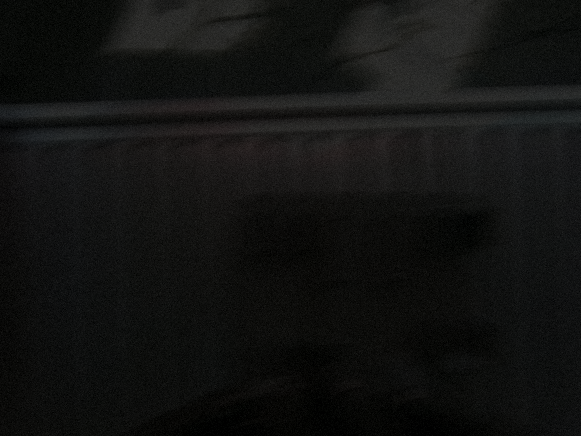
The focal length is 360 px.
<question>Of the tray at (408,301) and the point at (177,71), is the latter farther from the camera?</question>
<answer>yes</answer>
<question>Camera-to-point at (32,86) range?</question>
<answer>116.9 cm</answer>
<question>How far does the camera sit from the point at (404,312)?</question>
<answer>31.2 cm</answer>
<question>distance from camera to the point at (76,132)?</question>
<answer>32.2 cm</answer>
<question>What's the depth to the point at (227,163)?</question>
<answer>32.8 cm</answer>
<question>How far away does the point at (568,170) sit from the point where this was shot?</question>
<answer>32.2 cm</answer>
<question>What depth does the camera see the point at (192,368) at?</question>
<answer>32.0 cm</answer>
